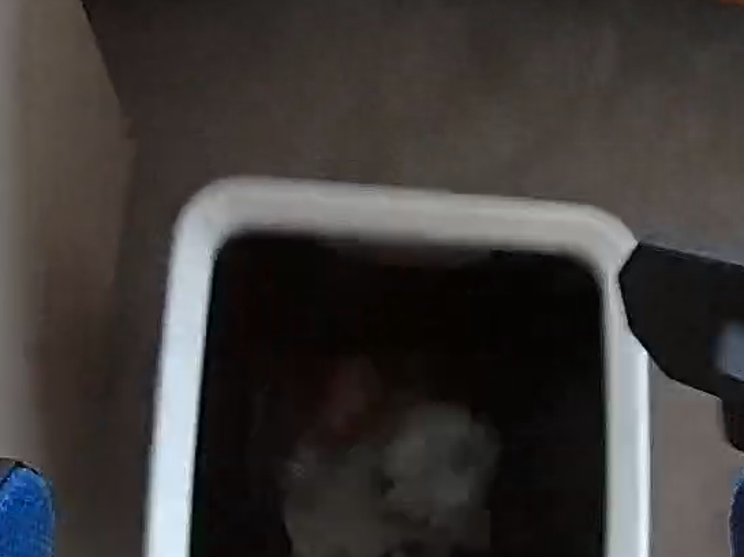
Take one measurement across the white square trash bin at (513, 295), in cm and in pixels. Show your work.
Physical span ≈ 20.8 cm
Opposite edges: (154, 422), (648, 449)
Apparent span = √((648 − 154)² + (449 − 422)²) = 495 px
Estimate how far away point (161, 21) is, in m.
0.712
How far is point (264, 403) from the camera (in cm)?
55.6
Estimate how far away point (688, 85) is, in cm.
74.7
